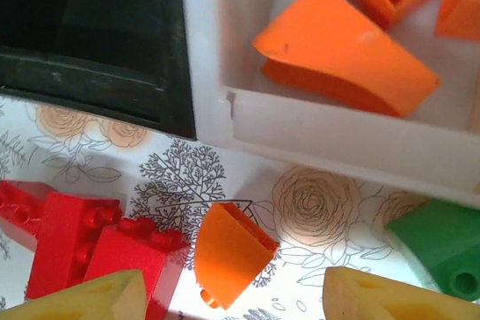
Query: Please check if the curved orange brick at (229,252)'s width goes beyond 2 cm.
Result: yes
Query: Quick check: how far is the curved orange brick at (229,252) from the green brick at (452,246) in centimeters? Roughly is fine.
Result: 8
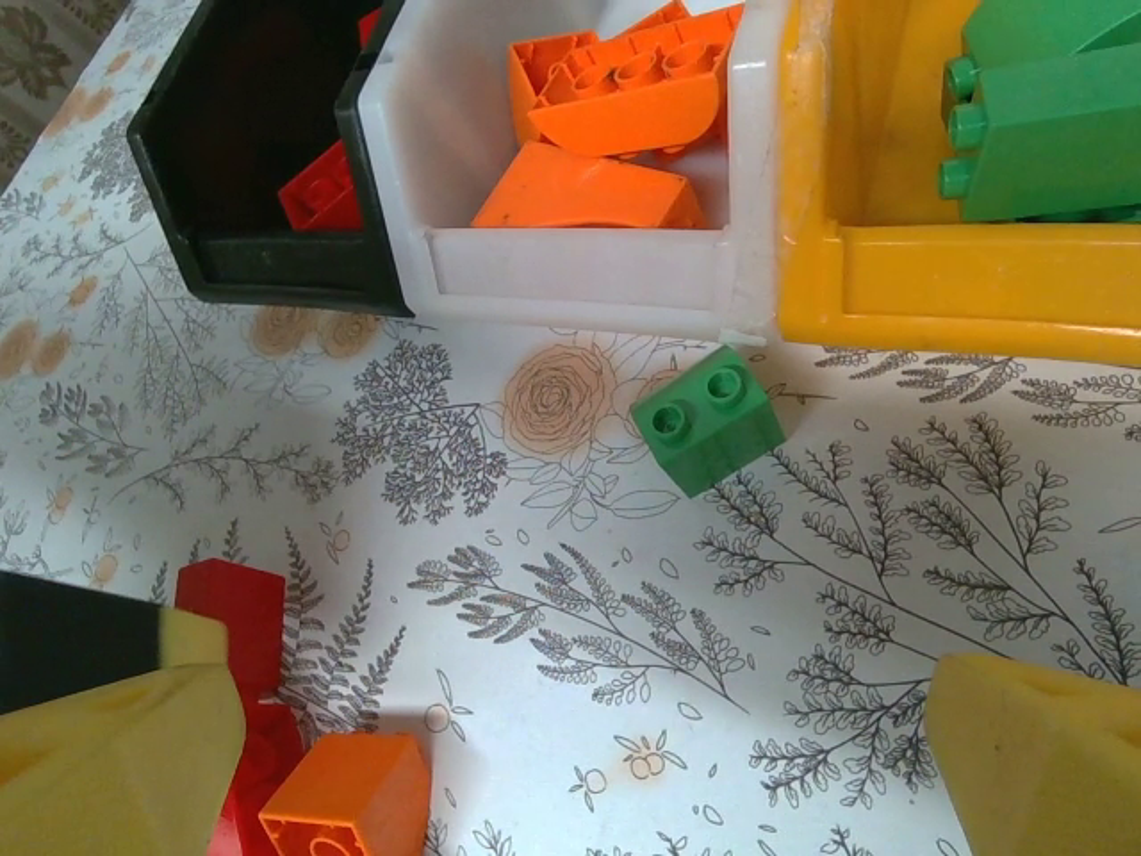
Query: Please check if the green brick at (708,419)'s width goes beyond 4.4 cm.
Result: no
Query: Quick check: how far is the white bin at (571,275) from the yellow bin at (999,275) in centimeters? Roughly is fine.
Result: 10
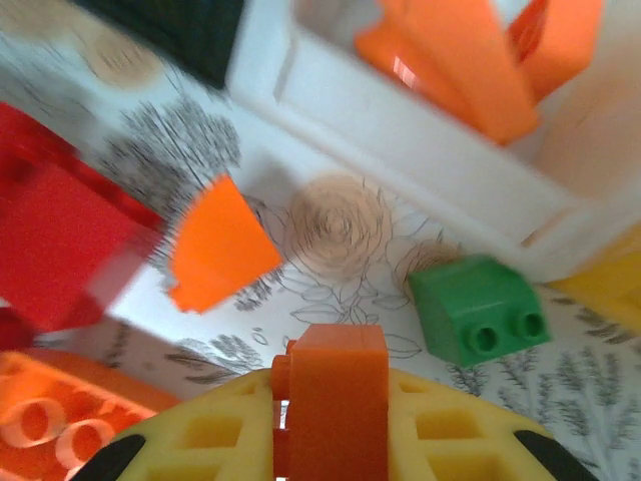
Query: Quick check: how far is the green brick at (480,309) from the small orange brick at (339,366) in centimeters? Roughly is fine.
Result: 7
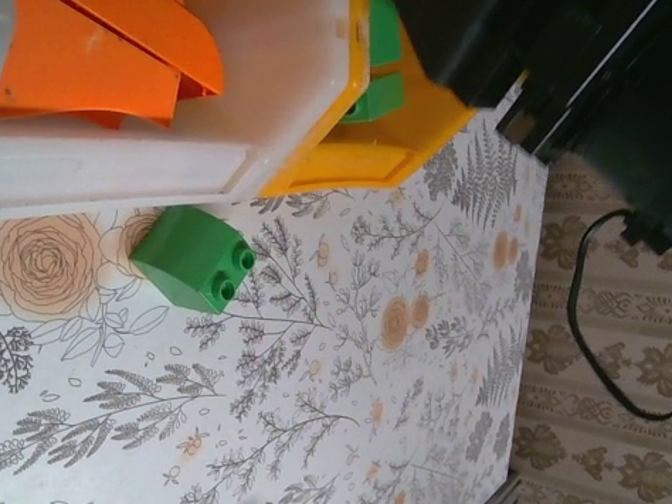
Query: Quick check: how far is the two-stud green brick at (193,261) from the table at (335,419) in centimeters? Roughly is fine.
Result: 18
